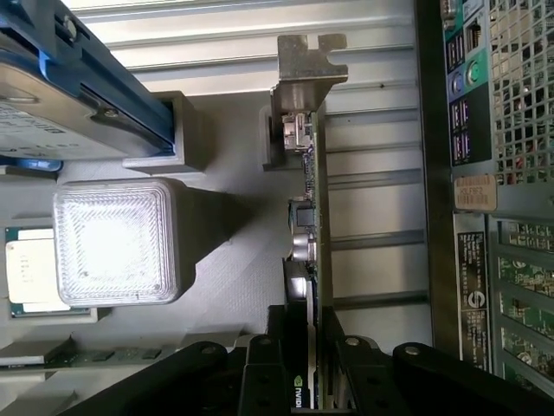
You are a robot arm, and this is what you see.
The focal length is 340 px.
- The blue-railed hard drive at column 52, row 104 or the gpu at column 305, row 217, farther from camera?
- The gpu.
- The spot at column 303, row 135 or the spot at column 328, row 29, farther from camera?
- The spot at column 328, row 29.
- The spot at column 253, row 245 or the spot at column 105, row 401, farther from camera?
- The spot at column 253, row 245.
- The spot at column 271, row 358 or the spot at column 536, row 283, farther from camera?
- The spot at column 536, row 283.
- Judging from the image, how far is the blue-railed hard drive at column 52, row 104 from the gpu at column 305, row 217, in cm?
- Approx. 10.3 centimetres.
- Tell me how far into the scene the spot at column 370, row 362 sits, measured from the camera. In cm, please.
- Approx. 10.2 centimetres.
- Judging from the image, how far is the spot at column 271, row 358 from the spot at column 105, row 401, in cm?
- Approx. 4.4 centimetres.
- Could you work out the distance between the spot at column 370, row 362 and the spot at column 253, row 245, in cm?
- Approx. 12.3 centimetres.
